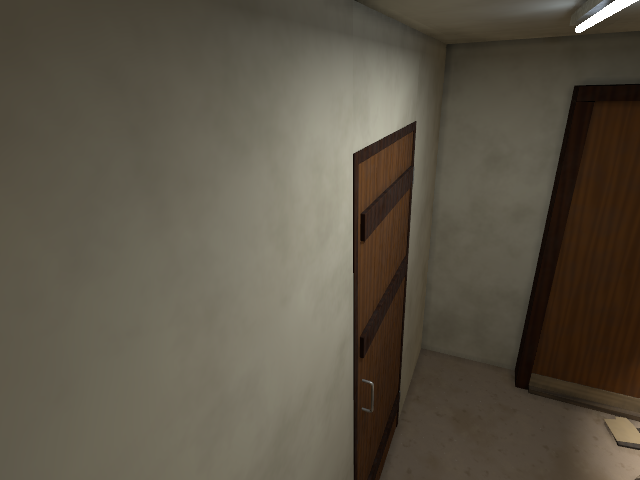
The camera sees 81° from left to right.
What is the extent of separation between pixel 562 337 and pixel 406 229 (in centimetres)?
159.2

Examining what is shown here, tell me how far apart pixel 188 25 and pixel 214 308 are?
1.345 feet

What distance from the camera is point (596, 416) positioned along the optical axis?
8.781ft

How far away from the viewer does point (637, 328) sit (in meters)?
2.45

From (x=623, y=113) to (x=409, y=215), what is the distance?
1320 millimetres

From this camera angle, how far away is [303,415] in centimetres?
103.2

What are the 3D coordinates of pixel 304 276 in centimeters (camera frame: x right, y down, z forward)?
(-3.8, 8.9, 91.9)

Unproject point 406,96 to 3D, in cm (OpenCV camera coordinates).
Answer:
(37.5, -62.2, 163.6)

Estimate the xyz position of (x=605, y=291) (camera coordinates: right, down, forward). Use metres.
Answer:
(1.853, 0.334, 2.451)

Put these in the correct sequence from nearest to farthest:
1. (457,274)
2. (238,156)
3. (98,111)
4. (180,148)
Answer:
(98,111), (180,148), (238,156), (457,274)

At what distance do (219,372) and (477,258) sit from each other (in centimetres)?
264.3

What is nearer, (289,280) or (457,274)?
(289,280)

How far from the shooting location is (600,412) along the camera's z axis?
2706mm

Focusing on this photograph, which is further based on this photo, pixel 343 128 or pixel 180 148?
pixel 343 128

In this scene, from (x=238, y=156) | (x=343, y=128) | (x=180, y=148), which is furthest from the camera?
(x=343, y=128)

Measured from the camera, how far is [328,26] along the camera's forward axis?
2.820 ft

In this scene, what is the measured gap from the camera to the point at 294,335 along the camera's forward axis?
911 mm

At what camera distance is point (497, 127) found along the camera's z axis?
251.9 centimetres

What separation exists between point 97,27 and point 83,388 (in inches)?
15.16

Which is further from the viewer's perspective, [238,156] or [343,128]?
[343,128]

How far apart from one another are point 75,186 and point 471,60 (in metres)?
2.64

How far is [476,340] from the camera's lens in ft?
10.37

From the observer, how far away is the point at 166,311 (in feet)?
1.71
